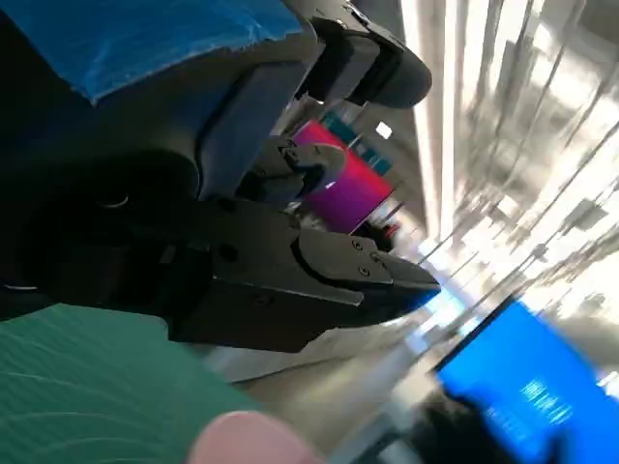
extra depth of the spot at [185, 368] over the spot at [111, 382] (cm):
11
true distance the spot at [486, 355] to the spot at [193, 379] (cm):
93
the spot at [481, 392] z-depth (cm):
108
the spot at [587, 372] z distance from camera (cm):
107
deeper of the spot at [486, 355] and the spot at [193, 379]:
spot at [486, 355]
